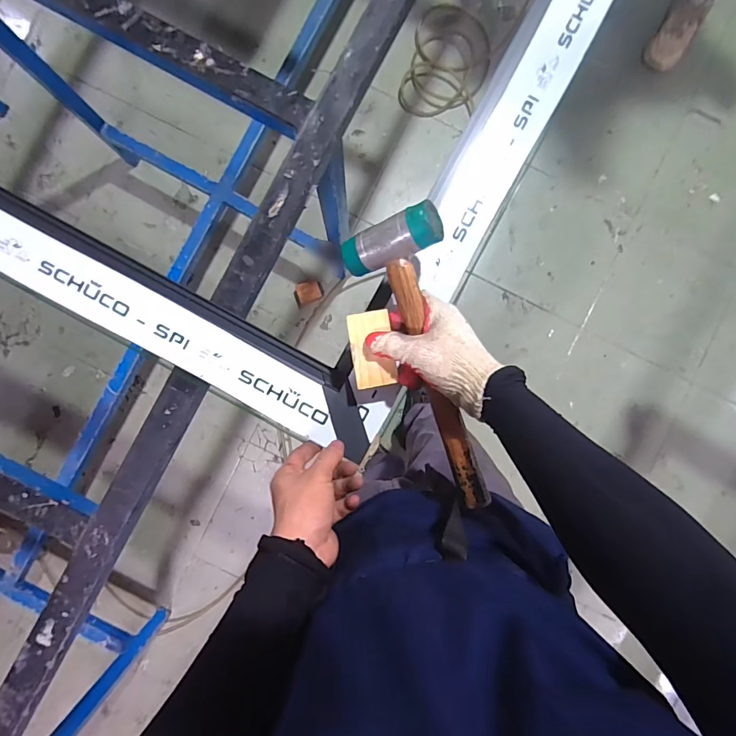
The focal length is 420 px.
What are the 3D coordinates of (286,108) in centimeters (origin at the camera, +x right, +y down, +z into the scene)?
(-10.5, -33.6, 54.2)

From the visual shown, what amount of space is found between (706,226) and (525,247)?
0.615 meters

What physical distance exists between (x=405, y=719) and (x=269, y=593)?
0.571ft

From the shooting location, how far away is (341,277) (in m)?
1.351

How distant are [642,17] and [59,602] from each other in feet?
7.022

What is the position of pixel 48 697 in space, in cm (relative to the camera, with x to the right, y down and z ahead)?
(-101.2, 104.6, 132.3)

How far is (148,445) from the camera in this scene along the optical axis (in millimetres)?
529

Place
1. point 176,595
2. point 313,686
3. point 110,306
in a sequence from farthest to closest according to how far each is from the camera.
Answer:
point 176,595 → point 110,306 → point 313,686

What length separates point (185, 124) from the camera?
4.652 feet

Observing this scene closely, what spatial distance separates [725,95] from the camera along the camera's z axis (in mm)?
1395

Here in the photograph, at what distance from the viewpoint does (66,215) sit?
4.423 ft

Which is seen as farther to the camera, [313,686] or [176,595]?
[176,595]

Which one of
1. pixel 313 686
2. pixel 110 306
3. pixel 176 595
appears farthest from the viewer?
pixel 176 595

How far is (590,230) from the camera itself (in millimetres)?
1385

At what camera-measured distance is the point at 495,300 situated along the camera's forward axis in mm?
1369

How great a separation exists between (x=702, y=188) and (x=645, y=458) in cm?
91.2

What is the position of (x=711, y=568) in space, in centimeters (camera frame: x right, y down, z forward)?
(23.2, 13.5, 28.1)

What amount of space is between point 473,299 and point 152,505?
4.010 ft

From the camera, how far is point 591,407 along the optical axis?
1.364 meters

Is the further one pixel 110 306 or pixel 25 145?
pixel 25 145

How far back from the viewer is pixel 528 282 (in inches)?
53.68

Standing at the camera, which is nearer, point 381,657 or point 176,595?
point 381,657

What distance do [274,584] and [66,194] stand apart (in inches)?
60.27
